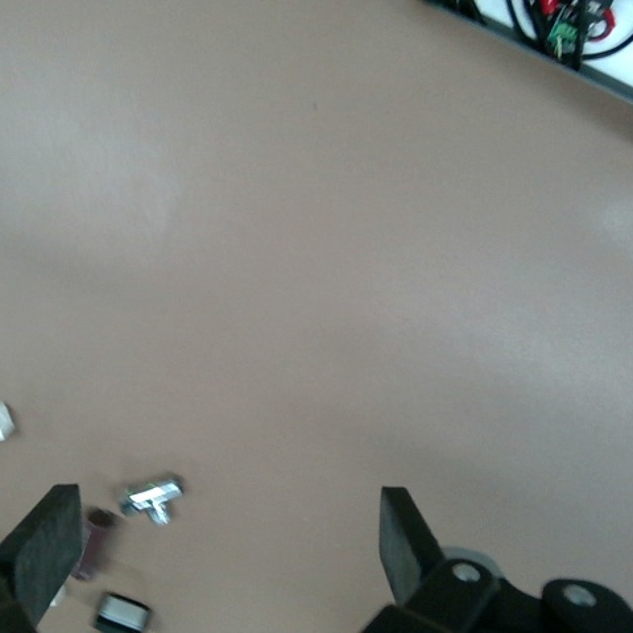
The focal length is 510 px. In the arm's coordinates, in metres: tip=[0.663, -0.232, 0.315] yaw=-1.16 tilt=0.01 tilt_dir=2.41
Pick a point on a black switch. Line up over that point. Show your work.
Black switch: at (121, 611)
Going straight down, the gripper lands at: (254, 358)
Gap right in the picture ≈ -0.136 m
Gap up in the picture ≈ -0.247 m
Picture right, in the arm's axes = (cos(yaw), sin(yaw)) = (cos(-1.16), sin(-1.16)) = (0.399, -0.917)
Picture up, in the arm's axes = (-sin(yaw), cos(yaw)) = (0.917, 0.399)
Move = gap right * picture right + gap up * picture up = -0.136 * (0.399, -0.917) + (-0.247) * (0.917, 0.399) = (-0.281, 0.026) m
Goal = tip + move = (0.663, -0.232) + (-0.281, 0.026) = (0.382, -0.206) m
Length of the move = sqrt((-0.281)^2 + 0.026^2) = 0.282 m
Lined up before moving (within 0.02 m)? 0.282 >= 0.02, so no
